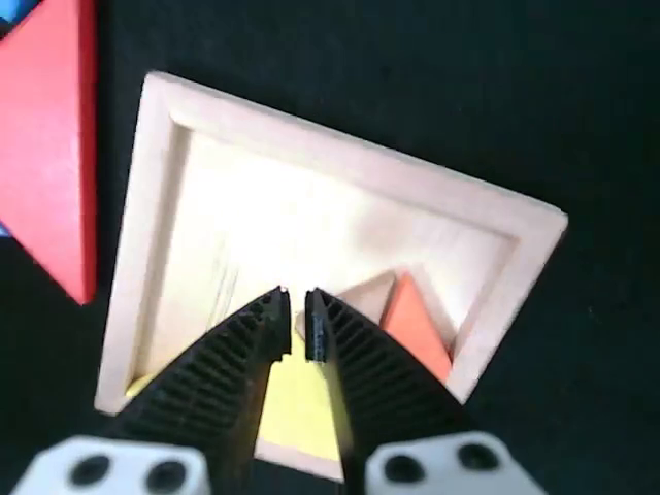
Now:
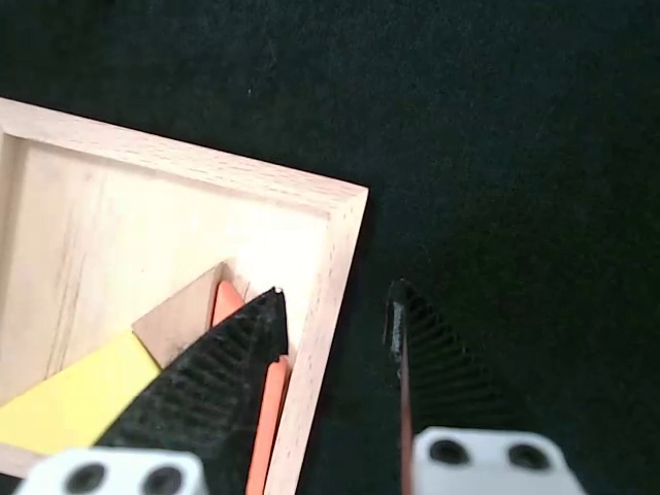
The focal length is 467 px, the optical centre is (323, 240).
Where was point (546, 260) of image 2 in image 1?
out of view
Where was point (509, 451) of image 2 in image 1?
on the gripper
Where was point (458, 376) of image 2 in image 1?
on the gripper
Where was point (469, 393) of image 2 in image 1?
on the gripper
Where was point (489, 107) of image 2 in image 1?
out of view
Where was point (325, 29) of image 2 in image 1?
[552, 31]
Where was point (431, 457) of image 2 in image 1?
on the gripper
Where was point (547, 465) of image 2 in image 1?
on the gripper
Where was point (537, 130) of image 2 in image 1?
out of view
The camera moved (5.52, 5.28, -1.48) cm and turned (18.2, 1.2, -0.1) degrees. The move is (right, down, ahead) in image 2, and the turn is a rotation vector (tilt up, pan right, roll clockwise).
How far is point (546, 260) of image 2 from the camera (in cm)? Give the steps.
Same point in image 1: out of view, so can't triangulate
Estimated depth ≈ 15.1 cm
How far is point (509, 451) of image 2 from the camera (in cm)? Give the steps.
Same point in image 1: it moves with the camera, so can't triangulate
Estimated depth ≈ 7.7 cm
